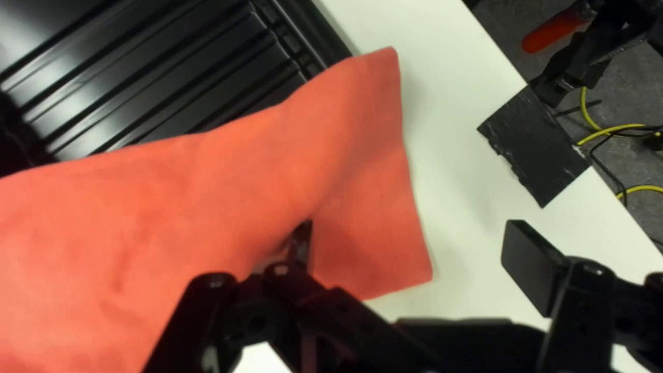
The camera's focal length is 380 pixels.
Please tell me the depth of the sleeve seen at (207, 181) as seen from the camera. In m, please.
0.159 m.
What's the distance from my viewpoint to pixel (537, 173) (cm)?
18.4 cm.
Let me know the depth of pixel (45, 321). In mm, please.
145 mm.
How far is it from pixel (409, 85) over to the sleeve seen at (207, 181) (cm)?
10.4 cm.
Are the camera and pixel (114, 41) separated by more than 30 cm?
No.
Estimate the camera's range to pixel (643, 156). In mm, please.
1016 mm.
